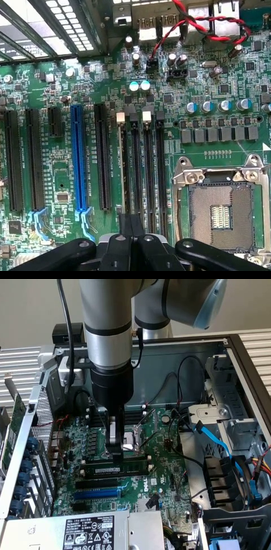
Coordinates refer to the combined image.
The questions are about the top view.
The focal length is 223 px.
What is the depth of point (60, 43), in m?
0.168
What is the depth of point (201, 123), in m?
0.184
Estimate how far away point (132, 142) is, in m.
0.187
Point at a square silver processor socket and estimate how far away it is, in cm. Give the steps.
Location: (223, 205)
Edges: (192, 217), (252, 217)
Size in pixels = 252 − 192 = 60 px
Physical size ≈ 4.7 cm
Distance from the camera = focal length × physical size ÷ size in pixels = 223 × 4.7 ÷ 60 = 17.5 cm
